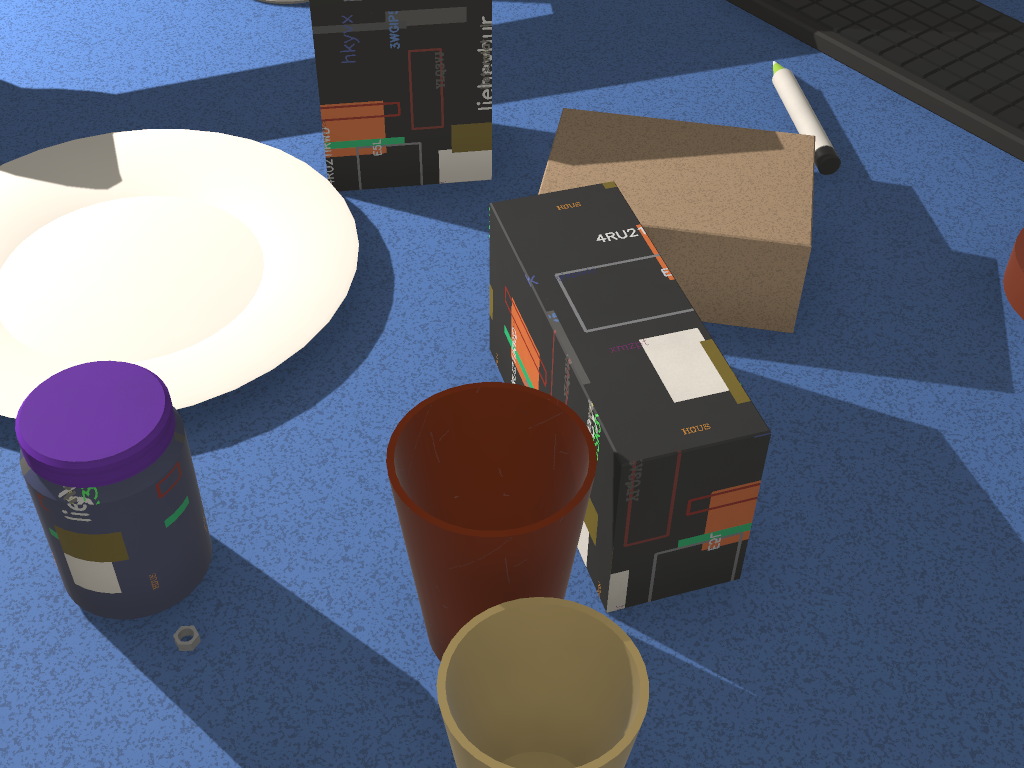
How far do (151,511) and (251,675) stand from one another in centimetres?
8.4

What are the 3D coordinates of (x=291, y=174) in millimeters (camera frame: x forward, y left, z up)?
(796, 134, 127)

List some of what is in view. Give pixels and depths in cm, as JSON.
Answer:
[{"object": "box", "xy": [630, 389], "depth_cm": 54.6}, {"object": "cup", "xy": [489, 485], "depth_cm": 55.9}]

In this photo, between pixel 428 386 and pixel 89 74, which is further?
pixel 89 74

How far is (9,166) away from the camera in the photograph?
2.612 feet

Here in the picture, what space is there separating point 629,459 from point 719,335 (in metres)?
0.22

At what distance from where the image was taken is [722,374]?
21.78 inches

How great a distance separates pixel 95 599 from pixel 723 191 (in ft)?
1.25

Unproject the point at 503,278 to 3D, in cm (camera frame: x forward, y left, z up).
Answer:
(64.2, 0.4, 5.2)

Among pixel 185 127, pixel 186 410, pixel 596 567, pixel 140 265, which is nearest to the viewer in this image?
pixel 596 567

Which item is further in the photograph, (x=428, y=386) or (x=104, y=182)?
(x=104, y=182)

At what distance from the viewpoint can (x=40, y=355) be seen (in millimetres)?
693

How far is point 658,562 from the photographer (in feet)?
1.86

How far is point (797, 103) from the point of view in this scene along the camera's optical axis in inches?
33.87

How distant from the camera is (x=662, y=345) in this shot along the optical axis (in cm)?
56.6

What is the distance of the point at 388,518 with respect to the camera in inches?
24.47

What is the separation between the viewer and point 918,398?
0.68 meters

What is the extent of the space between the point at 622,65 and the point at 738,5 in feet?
0.40
